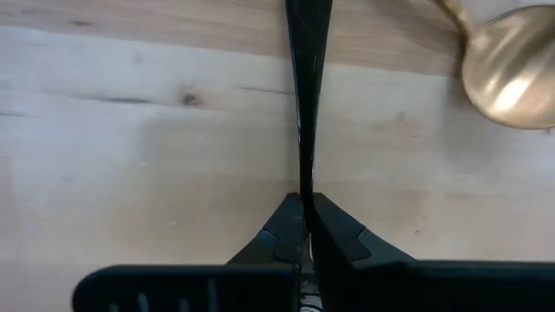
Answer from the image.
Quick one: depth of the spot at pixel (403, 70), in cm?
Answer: 10
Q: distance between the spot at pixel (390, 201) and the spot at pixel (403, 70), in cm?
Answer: 5
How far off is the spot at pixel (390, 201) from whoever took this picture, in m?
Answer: 0.11
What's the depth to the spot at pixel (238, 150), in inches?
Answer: 4
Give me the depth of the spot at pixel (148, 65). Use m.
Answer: 0.09
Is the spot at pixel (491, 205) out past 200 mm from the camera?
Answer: No
